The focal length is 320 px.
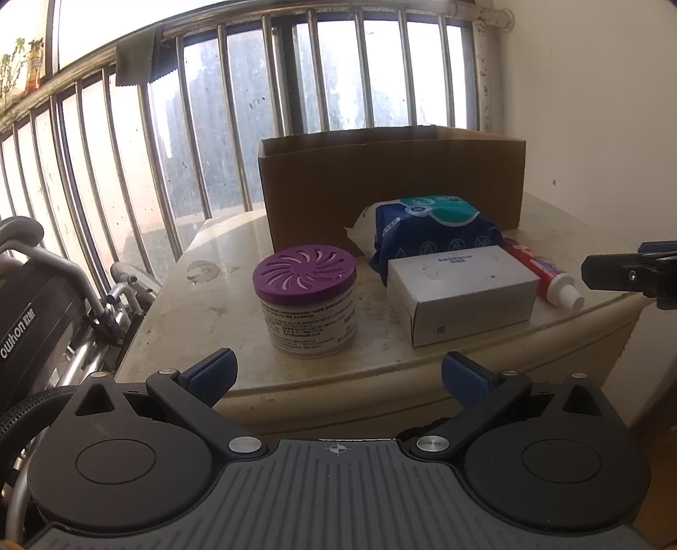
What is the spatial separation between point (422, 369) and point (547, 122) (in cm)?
86.9

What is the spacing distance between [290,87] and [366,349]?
78.1 centimetres

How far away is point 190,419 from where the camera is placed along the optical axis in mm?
65

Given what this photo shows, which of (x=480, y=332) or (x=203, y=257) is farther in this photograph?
(x=203, y=257)

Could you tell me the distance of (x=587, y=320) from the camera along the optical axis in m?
0.19

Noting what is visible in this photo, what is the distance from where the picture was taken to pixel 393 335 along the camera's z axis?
201 mm

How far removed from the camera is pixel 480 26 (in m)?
0.67

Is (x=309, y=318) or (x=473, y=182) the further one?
(x=473, y=182)

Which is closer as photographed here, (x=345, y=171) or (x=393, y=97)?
(x=345, y=171)

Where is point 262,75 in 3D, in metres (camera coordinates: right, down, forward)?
(-0.211, -0.529, 0.710)

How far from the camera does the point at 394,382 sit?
0.560 feet

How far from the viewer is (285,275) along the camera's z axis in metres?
0.18

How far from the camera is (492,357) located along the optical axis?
17.8 centimetres

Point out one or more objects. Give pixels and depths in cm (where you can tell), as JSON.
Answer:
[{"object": "dark cloth", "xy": [140, 55], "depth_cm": 52.6}, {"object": "metal window railing", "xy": [230, 105]}, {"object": "folded wheelchair", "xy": [51, 305]}, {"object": "white carton", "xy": [461, 292], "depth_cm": 17.6}, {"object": "open cardboard box", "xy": [389, 186], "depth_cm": 26.5}, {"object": "pale table", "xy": [220, 305], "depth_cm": 24.9}]

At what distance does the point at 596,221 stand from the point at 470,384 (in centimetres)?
77.8

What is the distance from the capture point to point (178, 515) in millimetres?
36

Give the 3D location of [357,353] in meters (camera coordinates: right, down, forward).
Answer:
(0.010, 0.049, 0.189)

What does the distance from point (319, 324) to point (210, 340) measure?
3.60 inches
